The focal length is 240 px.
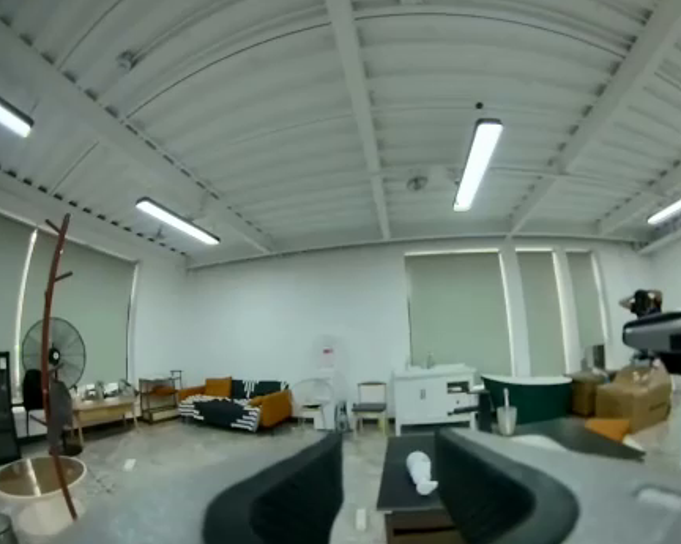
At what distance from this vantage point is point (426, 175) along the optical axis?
1.97 m

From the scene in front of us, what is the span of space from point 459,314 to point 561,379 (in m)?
1.71

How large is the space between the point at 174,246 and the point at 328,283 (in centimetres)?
276.9

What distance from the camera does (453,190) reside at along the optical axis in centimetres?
260.4

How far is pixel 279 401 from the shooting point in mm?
2989

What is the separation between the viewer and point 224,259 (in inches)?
159.62

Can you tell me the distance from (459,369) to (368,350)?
1302 millimetres

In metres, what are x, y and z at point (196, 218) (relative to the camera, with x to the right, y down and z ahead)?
(-1.907, -0.746, 3.029)

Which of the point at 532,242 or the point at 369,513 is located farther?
the point at 532,242

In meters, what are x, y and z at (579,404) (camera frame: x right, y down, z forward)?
(2.940, 1.551, 1.738)

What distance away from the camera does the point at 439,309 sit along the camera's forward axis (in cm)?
326.2

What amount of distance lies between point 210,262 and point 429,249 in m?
3.73

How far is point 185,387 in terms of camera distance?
11.991ft

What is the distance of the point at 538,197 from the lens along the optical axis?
2.24 meters

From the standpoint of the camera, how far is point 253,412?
2.67 m

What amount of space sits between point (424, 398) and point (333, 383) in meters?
1.33

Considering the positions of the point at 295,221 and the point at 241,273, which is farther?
the point at 241,273

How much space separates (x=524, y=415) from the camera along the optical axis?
1.94 metres

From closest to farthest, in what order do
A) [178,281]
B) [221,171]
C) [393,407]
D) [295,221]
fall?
[221,171] < [393,407] < [295,221] < [178,281]

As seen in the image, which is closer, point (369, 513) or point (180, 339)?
point (369, 513)

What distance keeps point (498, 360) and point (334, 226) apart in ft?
10.34

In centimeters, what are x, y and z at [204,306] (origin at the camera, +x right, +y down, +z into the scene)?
(-245.9, 54.8, 406.1)

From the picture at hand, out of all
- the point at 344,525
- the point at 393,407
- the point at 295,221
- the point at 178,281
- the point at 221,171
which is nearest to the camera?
the point at 344,525
